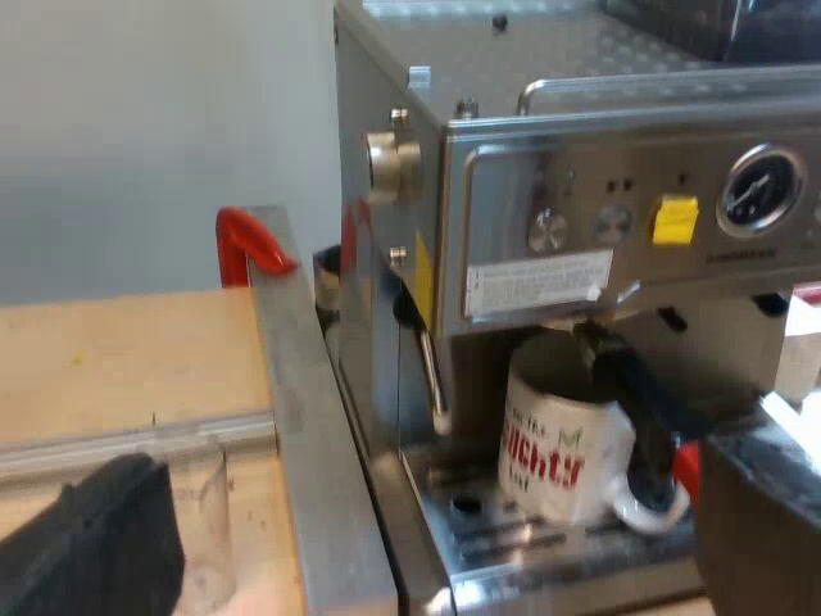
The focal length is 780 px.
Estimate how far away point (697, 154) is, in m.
0.337
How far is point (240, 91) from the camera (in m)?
1.037
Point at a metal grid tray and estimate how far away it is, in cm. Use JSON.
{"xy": [468, 507], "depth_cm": 49.1}
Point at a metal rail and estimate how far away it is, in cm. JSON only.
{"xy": [314, 436], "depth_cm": 54.1}
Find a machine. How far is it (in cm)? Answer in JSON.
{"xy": [513, 167], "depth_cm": 31.3}
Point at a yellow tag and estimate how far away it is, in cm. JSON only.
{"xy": [676, 218], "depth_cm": 34.8}
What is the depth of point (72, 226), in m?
1.072
